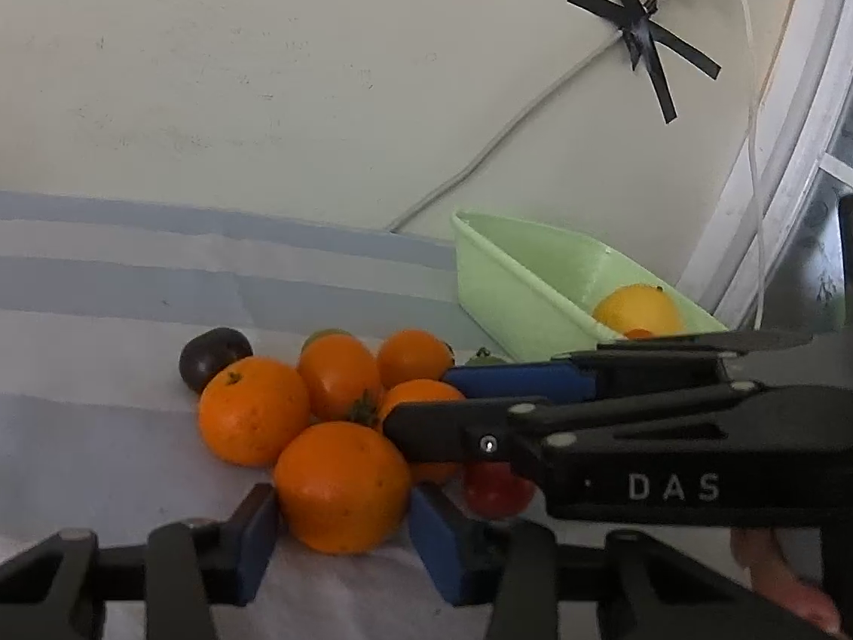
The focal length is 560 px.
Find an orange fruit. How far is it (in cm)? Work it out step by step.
Pixel: (343, 479)
Opposite edges: (339, 421), (344, 552)
Size in the image = sqrt((344 - 339)^2 + (552 - 421)^2) = 131 px
Real size: about 3.8 cm
Depth = focal length * real size / size in the image = 560 * 3.8 / 131 = 16.2 cm
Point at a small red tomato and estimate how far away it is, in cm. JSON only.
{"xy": [494, 493], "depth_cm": 18.6}
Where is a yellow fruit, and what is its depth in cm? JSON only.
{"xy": [637, 306], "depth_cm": 28.8}
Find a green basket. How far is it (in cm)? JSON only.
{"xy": [532, 282], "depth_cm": 26.6}
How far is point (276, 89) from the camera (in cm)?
36.8
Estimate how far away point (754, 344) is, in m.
0.164
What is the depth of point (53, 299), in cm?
23.3
